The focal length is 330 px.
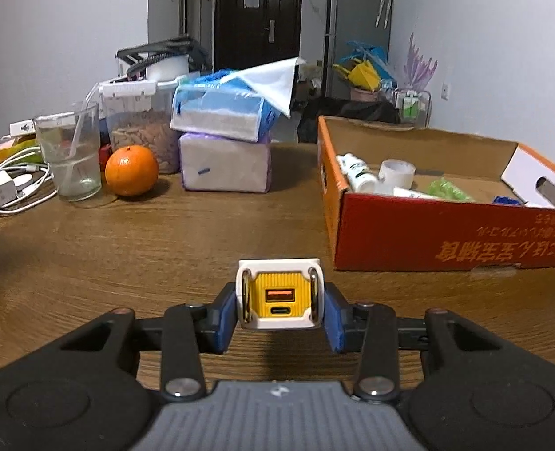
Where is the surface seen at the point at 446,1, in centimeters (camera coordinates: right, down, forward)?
(98.4, -128.8, 141.6)

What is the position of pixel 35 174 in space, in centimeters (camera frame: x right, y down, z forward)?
(-37.8, -7.4, 41.4)

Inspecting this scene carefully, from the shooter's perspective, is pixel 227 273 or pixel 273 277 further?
pixel 227 273

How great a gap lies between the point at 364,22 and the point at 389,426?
309.8 cm

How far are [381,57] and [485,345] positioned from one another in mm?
2591

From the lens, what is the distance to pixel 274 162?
46.1cm

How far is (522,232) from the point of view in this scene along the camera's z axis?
0.24 metres

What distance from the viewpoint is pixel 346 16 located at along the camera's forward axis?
7.971 feet

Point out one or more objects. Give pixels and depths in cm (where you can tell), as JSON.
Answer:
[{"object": "dark wooden table", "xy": [105, 241], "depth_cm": 28.9}, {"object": "red cardboard box", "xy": [460, 241], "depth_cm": 24.3}, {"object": "clear glass", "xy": [69, 152]}]

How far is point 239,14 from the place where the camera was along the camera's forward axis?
3861 millimetres

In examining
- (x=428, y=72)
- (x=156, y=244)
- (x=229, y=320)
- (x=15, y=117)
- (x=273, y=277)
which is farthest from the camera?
(x=15, y=117)

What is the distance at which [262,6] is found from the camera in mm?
3805

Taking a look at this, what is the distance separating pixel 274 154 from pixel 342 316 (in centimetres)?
40.5

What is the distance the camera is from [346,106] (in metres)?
1.44

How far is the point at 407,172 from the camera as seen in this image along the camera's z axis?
15.19 inches

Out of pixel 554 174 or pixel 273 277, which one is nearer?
pixel 273 277

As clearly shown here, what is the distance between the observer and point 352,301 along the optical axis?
23.8 cm

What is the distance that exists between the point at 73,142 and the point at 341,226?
1.009ft
